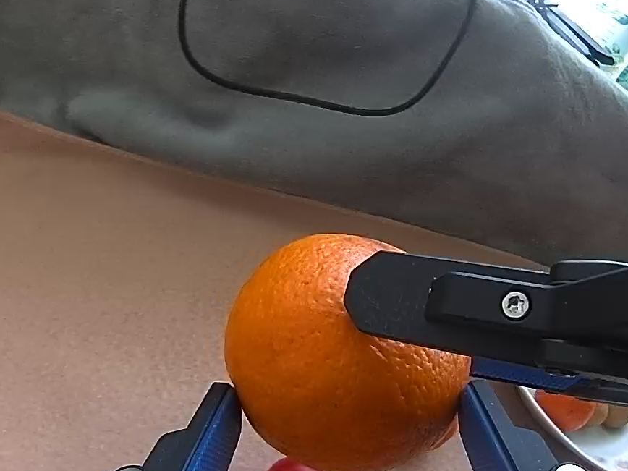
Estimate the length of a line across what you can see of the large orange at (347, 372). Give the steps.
True size ≈ 6.5 cm
Edges: (271, 255), (405, 460)
Size in the image = √((405 − 271)² + (460 − 255)²) = 245 px
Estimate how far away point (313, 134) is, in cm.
26.1
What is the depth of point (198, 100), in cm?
24.7
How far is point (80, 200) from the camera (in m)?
0.223
